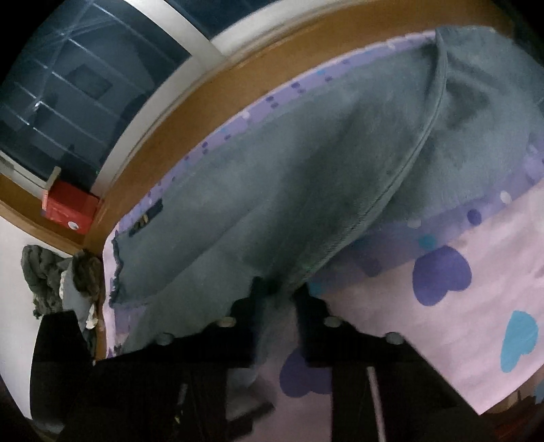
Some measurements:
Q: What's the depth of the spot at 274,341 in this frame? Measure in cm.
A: Roughly 14.3 cm.
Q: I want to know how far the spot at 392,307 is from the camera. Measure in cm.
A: Depth: 11.3 cm.
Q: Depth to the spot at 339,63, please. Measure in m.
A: Close to 0.226 m.
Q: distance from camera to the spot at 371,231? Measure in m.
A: It's roughly 0.137 m from the lens.
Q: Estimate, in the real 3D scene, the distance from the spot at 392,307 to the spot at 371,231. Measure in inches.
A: About 2.2 in, straight-line.
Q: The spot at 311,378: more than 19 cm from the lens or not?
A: No.
